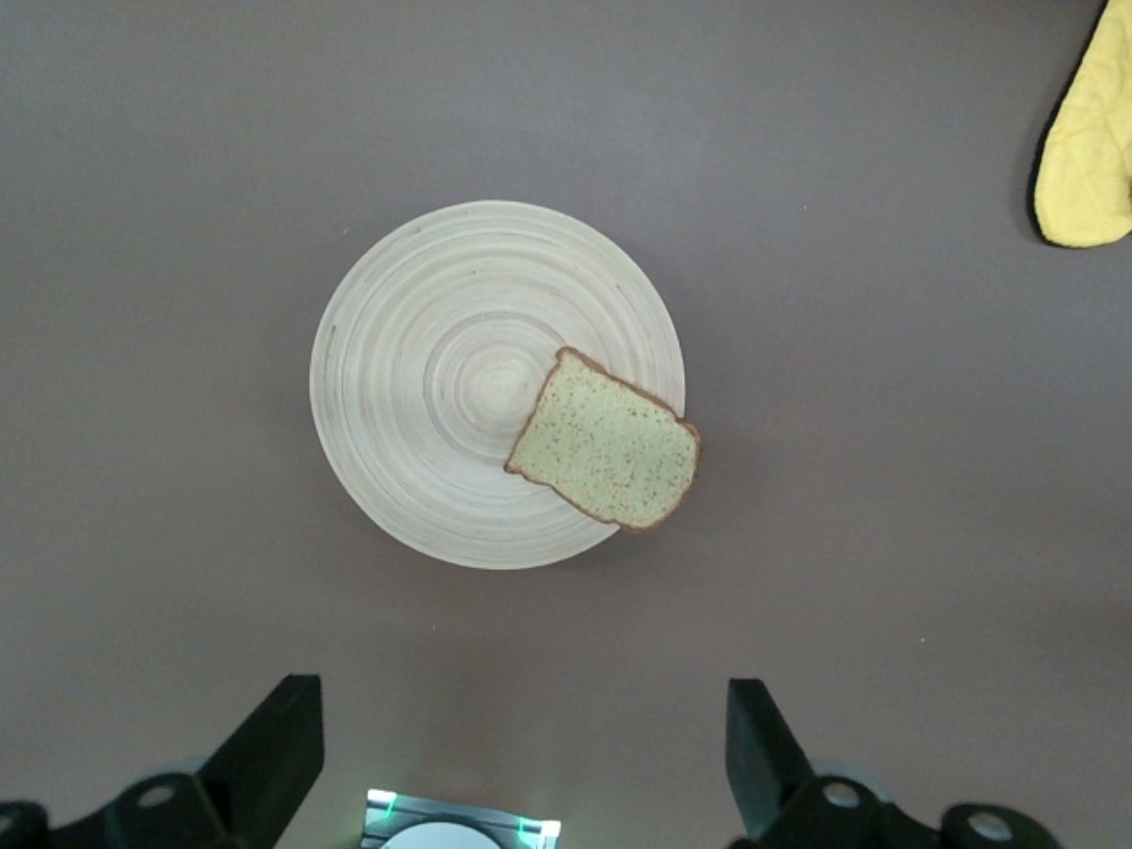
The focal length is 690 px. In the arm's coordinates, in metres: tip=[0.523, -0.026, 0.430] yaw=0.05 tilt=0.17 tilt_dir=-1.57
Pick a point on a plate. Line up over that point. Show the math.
Plate: pixel (443, 398)
Where the gripper would land: (562, 381)
Gap right in the picture ≈ -0.101 m
Gap up in the picture ≈ -0.017 m
Picture right, in the arm's axes = (cos(yaw), sin(yaw)) = (cos(0.05), sin(0.05)) = (0.999, 0.050)
Picture up, in the arm's axes = (-sin(yaw), cos(yaw)) = (-0.050, 0.999)
Move = gap right * picture right + gap up * picture up = -0.101 * (0.999, 0.050) + (-0.017) * (-0.050, 0.999) = (-0.100, -0.022) m
New position = tip + move = (0.523, -0.026) + (-0.100, -0.022) = (0.423, -0.048) m
Distance to move = sqrt((-0.100)^2 + (-0.022)^2) = 0.102 m
Lined up before the move (within 0.02 m)? 0.102 >= 0.02, so no
